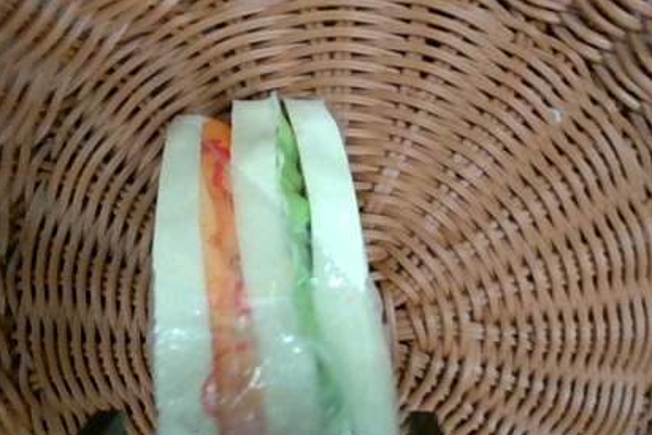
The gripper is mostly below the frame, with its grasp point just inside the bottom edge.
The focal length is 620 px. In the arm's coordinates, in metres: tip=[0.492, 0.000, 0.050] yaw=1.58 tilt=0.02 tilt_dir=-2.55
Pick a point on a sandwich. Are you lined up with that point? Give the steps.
Sandwich: at (272, 372)
Spot straight below the gripper: (269, 432)
Gap right in the image ≈ 0.004 m
Gap up in the image ≈ 0.029 m
Image right, in the arm's axes = (cos(yaw), sin(yaw)) = (cos(1.58), sin(1.58)) = (-0.009, 1.000)
Image up, in the arm's axes = (-sin(yaw), cos(yaw)) = (-1.000, -0.009)
Move = gap right × image right + gap up × image up = 0.004 × (-0.009, 1.000) + 0.029 × (-1.000, -0.009) = (-0.029, 0.004) m
New position = tip + move = (0.492, 0.000) + (-0.029, 0.004) = (0.463, 0.004) m
Distance to move = √((-0.029)² + 0.004²) = 0.029 m
Lined up (within 0.02 m)? 0.029 ≥ 0.02, so no
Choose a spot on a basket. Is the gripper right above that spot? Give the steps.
Basket: at (565, 164)
Spot straight below the gripper: (269, 432)
Gap right in the image ≈ 0.089 m
Gap up in the image ≈ 0.068 m
Image right, in the arm's axes = (cos(yaw), sin(yaw)) = (cos(1.58), sin(1.58)) = (-0.009, 1.000)
Image up, in the arm's axes = (-sin(yaw), cos(yaw)) = (-1.000, -0.009)
Move = gap right × image right + gap up × image up = 0.089 × (-0.009, 1.000) + 0.068 × (-1.000, -0.009) = (-0.069, 0.088) m
New position = tip + move = (0.492, 0.000) + (-0.069, 0.088) = (0.423, 0.088) m
Distance to move = √((-0.069)² + 0.088²) = 0.112 m
Lined up (within 0.02 m)? 0.112 ≥ 0.02, so no
